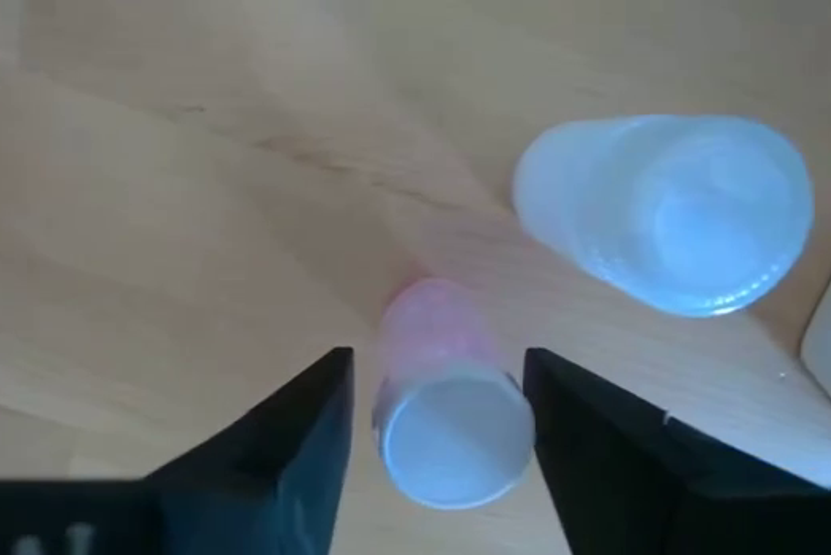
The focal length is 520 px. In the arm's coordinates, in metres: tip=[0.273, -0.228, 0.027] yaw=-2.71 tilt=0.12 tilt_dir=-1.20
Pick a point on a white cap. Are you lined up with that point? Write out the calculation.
White cap: pixel (456, 439)
Going straight down, the gripper lands at: (444, 369)
Offset right in the picture ≈ 0.000 m
Offset up in the picture ≈ -0.002 m
Picture right, in the arm's axes = (cos(yaw), sin(yaw)) = (cos(-2.71), sin(-2.71)) = (-0.908, -0.418)
Picture up, in the arm's axes = (-sin(yaw), cos(yaw)) = (0.418, -0.908)
Move = offset right × picture right + offset up × picture up = 0.000 × (-0.908, -0.418) + (-0.002) × (0.418, -0.908) = (-0.001, 0.002) m
New position = tip + move = (0.273, -0.228) + (-0.001, 0.002) = (0.272, -0.226) m
Length of the move = √((-0.001)² + 0.002²) = 0.002 m
Lined up (within 0.02 m)? 0.002 < 0.02, so yes
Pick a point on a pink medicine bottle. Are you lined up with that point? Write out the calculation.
Pink medicine bottle: pixel (440, 409)
Going straight down, the gripper lands at: (444, 369)
Offset right in the picture ≈ -0.003 m
Offset up in the picture ≈ 0.003 m
Picture right, in the arm's axes = (cos(yaw), sin(yaw)) = (cos(-2.71), sin(-2.71)) = (-0.908, -0.418)
Picture up, in the arm's axes = (-sin(yaw), cos(yaw)) = (0.418, -0.908)
Move = offset right × picture right + offset up × picture up = -0.003 × (-0.908, -0.418) + 0.003 × (0.418, -0.908) = (0.004, -0.001) m
New position = tip + move = (0.273, -0.228) + (0.004, -0.001) = (0.277, -0.229) m
Length of the move = √(0.004² + (-0.001)²) = 0.004 m
Lined up (within 0.02 m)? 0.004 < 0.02, so yes
